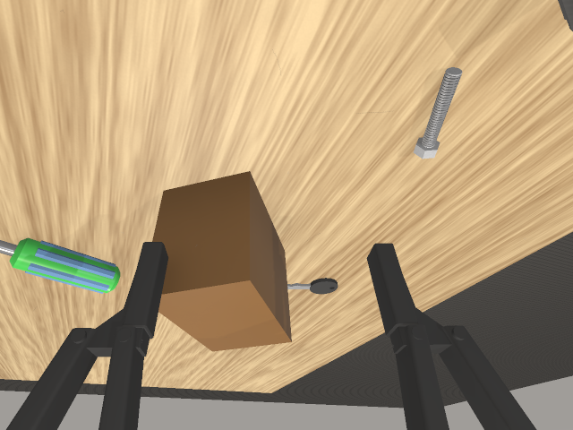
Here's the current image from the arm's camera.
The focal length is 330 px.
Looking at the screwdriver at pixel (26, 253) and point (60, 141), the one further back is the screwdriver at pixel (26, 253).
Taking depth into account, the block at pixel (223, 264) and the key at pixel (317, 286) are fourteen centimetres apart.
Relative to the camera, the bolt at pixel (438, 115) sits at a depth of fourteen centimetres.
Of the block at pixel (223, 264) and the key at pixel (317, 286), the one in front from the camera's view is the block.
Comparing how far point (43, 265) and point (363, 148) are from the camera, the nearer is point (363, 148).
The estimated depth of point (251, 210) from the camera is sixteen centimetres.
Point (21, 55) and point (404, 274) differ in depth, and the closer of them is point (21, 55).
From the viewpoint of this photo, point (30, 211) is eighteen centimetres away.
